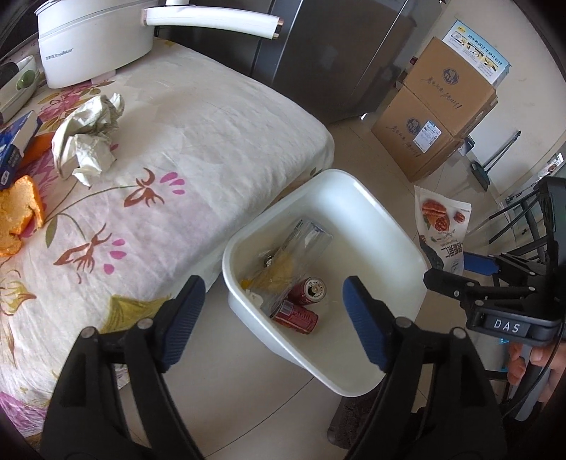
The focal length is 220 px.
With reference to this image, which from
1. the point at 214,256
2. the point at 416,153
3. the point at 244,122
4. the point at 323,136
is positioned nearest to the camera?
the point at 214,256

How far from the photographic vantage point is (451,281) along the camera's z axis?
0.393ft

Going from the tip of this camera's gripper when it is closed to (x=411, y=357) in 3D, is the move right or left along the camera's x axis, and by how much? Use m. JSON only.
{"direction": "right", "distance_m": 0.044}

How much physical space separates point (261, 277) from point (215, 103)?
0.990 ft

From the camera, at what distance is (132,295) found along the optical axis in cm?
10.9

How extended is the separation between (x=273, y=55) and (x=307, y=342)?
57.2 cm

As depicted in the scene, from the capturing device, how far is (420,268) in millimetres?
258

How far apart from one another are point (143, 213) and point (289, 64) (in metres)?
0.398

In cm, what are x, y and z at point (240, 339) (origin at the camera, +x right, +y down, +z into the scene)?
(-6.6, 23.0, 38.1)

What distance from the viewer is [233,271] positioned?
18.9cm

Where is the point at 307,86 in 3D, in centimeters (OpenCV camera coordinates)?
(8.4, -33.1, 45.1)

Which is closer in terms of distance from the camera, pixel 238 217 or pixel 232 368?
pixel 238 217

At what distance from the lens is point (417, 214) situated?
6.35 inches

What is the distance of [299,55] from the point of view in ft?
1.113

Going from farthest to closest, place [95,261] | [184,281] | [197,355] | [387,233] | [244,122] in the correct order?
[197,355] → [387,233] → [244,122] → [184,281] → [95,261]

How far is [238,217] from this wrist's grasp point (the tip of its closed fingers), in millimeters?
55

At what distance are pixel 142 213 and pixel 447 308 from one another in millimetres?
929

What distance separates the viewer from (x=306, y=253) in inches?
13.82

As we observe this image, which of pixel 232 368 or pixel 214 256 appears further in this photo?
pixel 232 368

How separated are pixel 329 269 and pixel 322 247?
7.9 centimetres

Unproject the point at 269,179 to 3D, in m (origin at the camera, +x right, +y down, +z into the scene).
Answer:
(-0.003, -0.036, 0.180)

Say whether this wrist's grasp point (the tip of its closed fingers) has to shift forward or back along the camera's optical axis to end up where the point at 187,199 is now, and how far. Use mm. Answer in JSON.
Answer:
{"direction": "forward", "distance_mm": 19}

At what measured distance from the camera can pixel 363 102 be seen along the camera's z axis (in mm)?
761

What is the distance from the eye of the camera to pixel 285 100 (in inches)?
9.84

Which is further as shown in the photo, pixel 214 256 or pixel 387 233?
pixel 387 233

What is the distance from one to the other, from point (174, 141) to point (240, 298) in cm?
15.0

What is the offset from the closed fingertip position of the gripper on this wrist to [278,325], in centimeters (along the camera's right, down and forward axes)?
(1.1, 16.3, 25.4)
